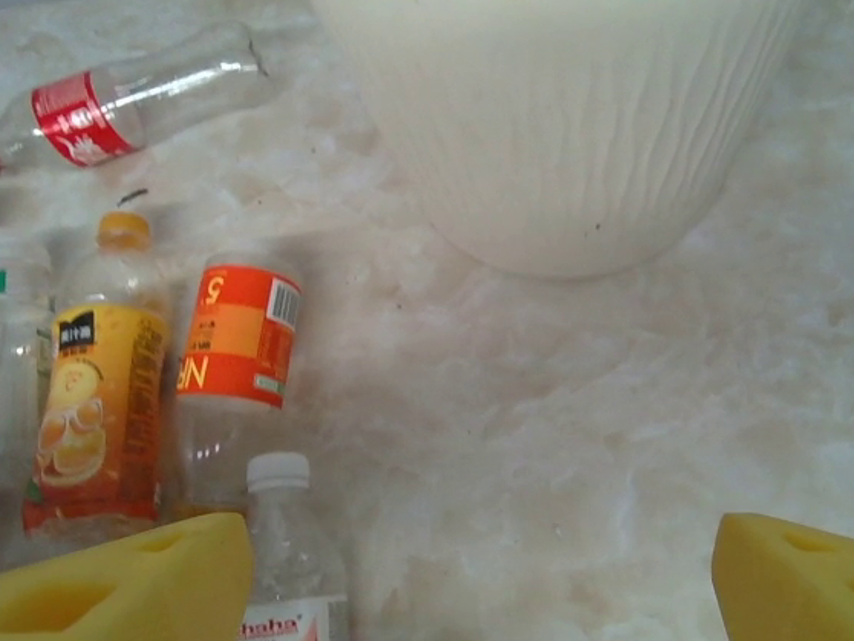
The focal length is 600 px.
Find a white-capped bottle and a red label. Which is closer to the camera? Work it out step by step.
White-capped bottle: at (297, 618), depth ≈ 26.5 cm
Red label: at (72, 121), depth ≈ 42.7 cm
Depths: 26.5 < 42.7
Closer: white-capped bottle
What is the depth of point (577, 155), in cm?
25.5
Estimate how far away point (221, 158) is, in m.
0.46
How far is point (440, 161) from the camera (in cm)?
28.6
